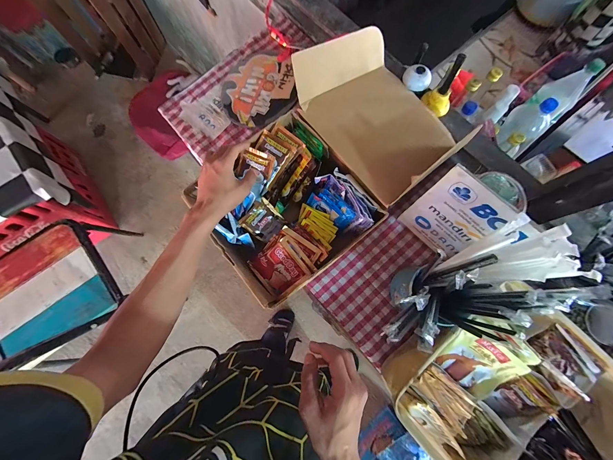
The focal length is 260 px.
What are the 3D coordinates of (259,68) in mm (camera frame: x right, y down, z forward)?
(-113, -392, 627)

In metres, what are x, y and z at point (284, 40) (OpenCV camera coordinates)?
(-0.053, -0.462, 0.631)

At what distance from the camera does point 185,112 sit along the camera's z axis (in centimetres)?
61.8

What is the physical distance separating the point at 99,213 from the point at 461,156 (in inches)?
69.63

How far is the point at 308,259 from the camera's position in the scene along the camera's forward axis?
0.49m

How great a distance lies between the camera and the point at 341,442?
0.28 metres

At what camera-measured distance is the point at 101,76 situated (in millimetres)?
1735

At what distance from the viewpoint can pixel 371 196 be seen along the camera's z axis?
45.7 cm

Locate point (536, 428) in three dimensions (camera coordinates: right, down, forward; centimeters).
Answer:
(34.2, 29.5, 38.5)

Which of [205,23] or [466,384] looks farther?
[205,23]

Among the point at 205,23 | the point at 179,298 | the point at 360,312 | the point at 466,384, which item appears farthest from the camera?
the point at 205,23

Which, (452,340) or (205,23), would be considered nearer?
(452,340)

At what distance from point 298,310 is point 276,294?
0.93 meters

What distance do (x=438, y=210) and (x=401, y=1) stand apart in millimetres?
2525

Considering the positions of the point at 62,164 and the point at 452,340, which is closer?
the point at 452,340

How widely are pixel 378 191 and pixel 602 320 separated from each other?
0.45 m

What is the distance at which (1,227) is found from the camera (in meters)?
1.00

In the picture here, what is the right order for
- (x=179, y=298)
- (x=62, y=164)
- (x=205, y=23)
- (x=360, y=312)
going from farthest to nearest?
(x=62, y=164) > (x=205, y=23) > (x=360, y=312) > (x=179, y=298)

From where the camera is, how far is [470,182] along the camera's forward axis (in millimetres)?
343

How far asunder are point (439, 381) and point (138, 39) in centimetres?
237.5

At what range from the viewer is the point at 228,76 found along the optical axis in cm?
62.7

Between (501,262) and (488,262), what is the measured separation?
0.01m

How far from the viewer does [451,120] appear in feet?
1.84
